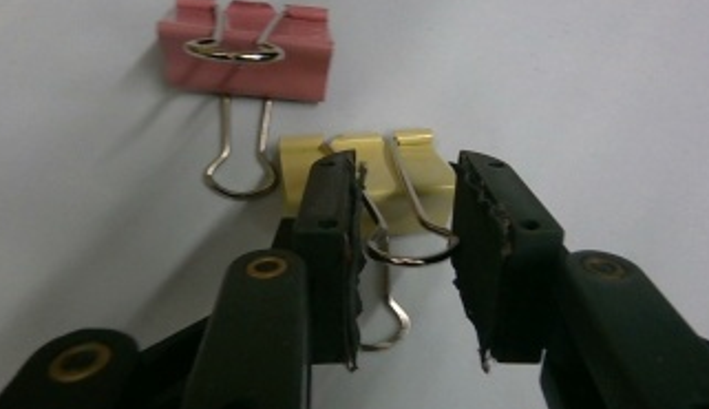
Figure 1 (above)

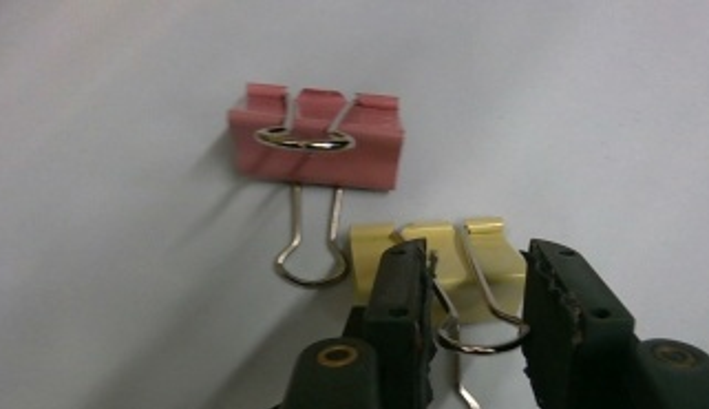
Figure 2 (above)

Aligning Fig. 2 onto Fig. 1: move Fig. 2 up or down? Up
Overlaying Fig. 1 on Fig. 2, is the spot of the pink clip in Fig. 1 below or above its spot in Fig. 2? Above
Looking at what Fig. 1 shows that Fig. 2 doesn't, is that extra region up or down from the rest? Down
